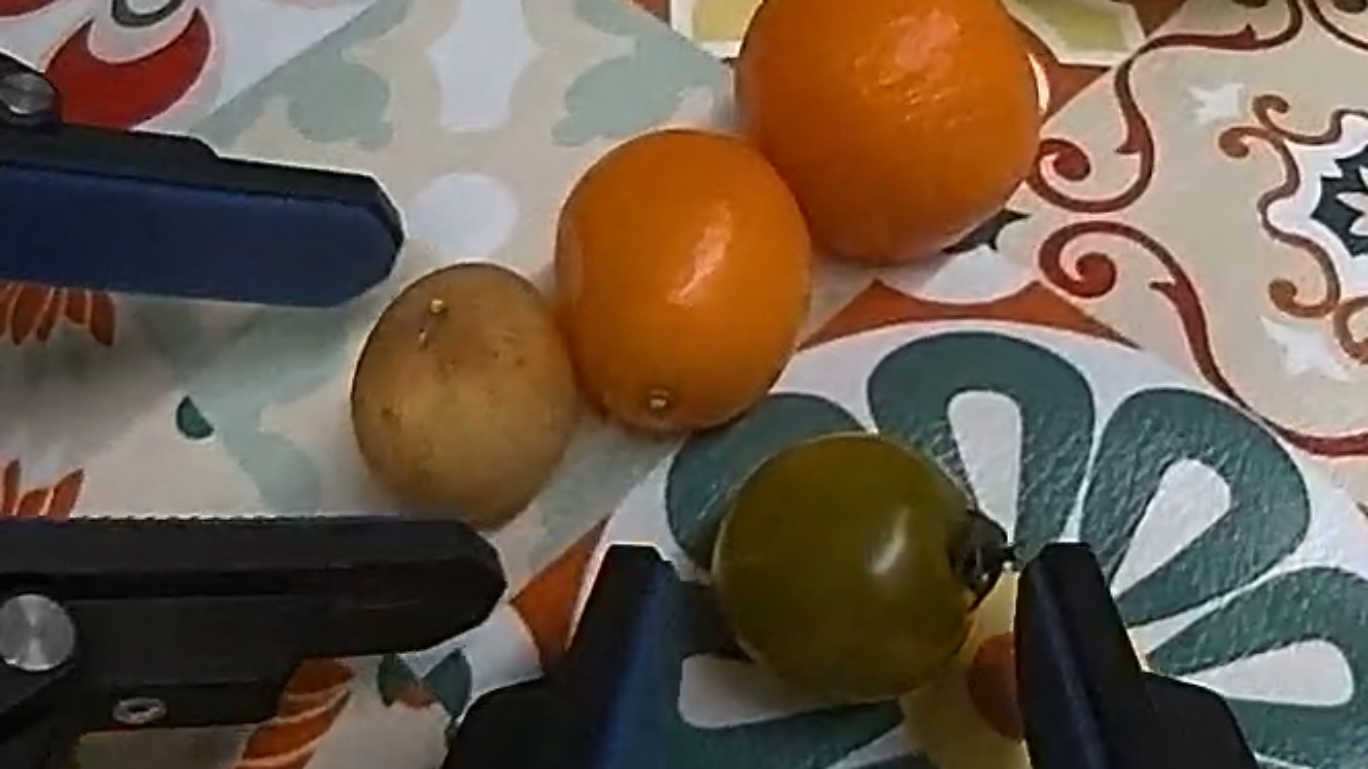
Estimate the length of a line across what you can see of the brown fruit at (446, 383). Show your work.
Actual size ≈ 2.6 cm
Edges: (364, 342), (572, 446)
Size in the image = √((572 − 364)² + (446 − 342)²) = 233 px
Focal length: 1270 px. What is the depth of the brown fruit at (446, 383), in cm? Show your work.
Depth = focal length × actual size / size in the image = 1270 × 2.6 / 233 = 14.2 cm
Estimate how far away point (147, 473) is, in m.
0.146
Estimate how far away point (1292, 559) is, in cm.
14.3
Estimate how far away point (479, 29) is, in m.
0.198
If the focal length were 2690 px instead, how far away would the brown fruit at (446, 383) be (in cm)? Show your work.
Depth = focal length × actual size / size in the image = 2690 × 2.6 / 233 = 30.0 cm
